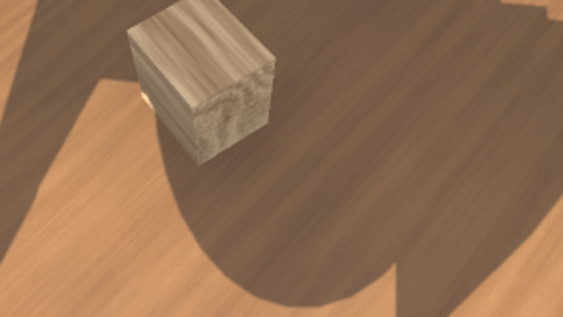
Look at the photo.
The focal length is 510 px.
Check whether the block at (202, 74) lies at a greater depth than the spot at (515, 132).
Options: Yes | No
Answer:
No
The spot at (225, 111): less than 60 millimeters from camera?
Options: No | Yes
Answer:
No
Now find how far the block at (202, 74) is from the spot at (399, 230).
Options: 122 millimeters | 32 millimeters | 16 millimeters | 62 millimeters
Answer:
62 millimeters
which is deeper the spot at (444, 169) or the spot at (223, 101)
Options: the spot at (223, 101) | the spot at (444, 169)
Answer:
the spot at (444, 169)
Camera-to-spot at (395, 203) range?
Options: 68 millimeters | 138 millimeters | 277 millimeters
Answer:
138 millimeters
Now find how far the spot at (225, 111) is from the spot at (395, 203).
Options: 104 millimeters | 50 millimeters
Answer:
50 millimeters
